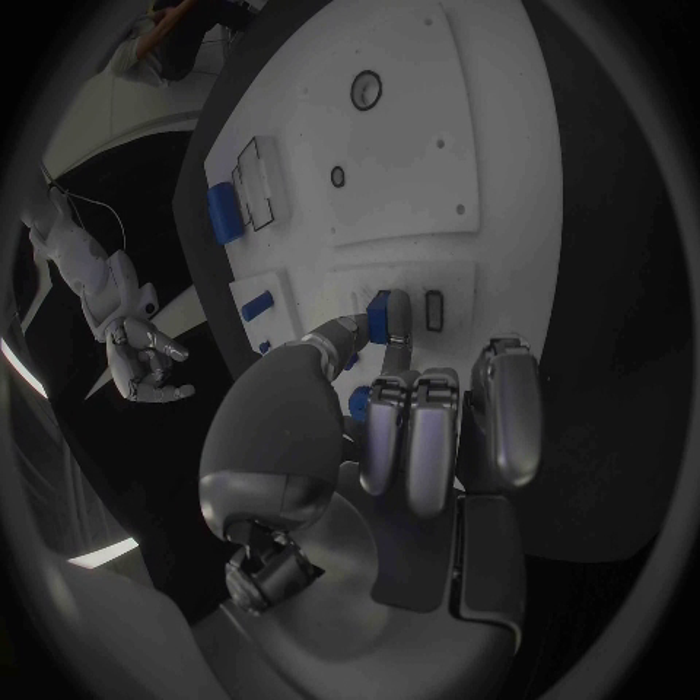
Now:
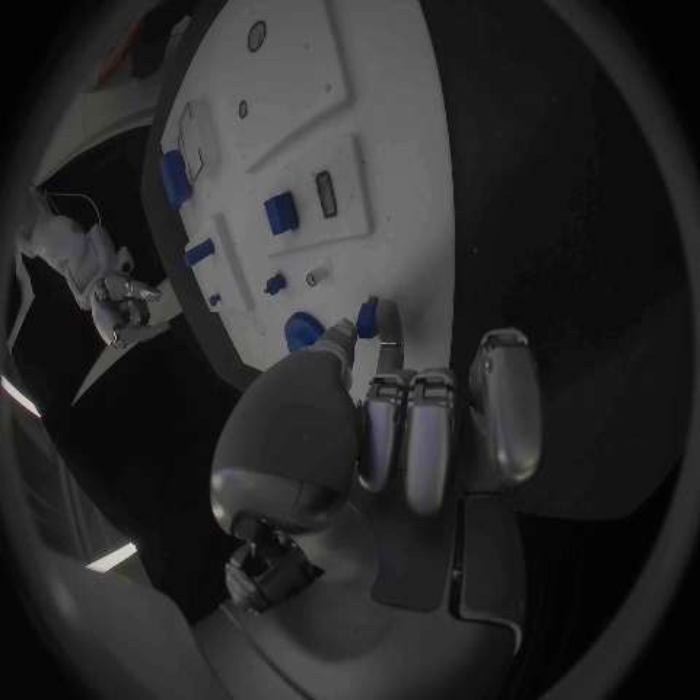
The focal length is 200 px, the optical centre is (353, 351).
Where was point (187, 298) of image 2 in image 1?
[220, 323]
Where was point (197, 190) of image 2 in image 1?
[253, 234]
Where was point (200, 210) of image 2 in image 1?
[254, 255]
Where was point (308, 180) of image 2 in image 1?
[417, 290]
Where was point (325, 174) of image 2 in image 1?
[439, 294]
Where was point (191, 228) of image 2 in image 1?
[240, 268]
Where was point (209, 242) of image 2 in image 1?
[267, 296]
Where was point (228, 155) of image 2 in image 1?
[303, 214]
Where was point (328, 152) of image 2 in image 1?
[447, 275]
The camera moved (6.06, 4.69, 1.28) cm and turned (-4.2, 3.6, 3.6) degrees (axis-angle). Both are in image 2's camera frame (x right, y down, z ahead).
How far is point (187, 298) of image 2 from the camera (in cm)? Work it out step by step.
Match in image 1: (220, 323)
Lens distortion: too large to triangulate
Depth by eye ≈ 42.4 cm
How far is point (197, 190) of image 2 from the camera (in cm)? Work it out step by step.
Match in image 1: (253, 234)
Lens distortion: too large to triangulate
Depth by eye ≈ 18.1 cm
